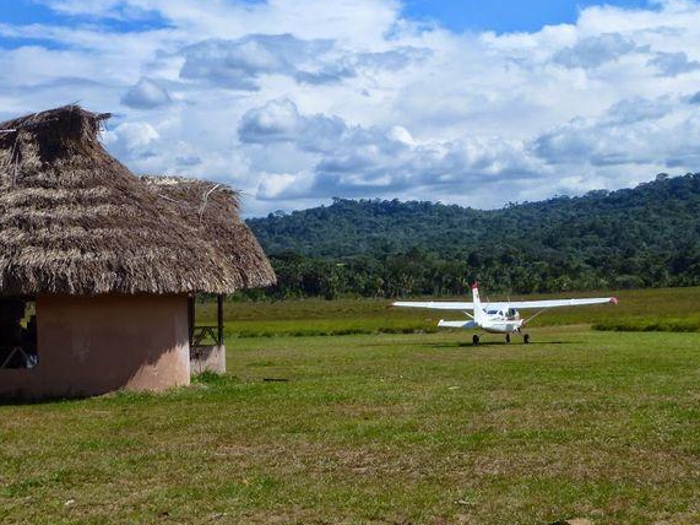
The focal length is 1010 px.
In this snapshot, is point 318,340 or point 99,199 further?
point 318,340

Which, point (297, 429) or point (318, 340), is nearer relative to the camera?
point (297, 429)

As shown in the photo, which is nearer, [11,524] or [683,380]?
[11,524]

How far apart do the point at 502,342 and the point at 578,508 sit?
28.8 metres

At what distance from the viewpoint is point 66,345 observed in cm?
1658

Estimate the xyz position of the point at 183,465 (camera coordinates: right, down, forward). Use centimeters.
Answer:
(-175, 212, 1047)

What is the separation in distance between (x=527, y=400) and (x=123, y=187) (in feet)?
26.0

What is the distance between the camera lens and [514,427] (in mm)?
12504

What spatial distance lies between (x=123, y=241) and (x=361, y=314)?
5033 centimetres

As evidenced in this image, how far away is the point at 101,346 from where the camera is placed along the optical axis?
54.8 ft

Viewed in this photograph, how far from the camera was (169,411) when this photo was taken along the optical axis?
48.7 ft

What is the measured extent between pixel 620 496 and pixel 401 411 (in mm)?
6030

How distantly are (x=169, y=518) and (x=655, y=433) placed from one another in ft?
19.7

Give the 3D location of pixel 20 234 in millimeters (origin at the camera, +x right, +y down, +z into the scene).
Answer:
(-5339, -447, 16164)

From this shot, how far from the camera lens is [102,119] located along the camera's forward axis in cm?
1825

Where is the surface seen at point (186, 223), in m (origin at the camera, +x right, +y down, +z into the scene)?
(-3.22, -0.76, 19.84)

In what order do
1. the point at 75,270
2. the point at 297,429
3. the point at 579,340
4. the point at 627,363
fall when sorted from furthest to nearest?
the point at 579,340 > the point at 627,363 > the point at 75,270 > the point at 297,429

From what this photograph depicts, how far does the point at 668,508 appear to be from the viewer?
26.5 ft

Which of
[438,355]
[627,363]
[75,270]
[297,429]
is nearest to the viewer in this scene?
[297,429]

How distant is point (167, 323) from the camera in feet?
57.0

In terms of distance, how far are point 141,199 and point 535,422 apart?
8381 millimetres

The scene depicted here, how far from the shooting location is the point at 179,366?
17.6 meters

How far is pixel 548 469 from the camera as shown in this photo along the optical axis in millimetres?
9789
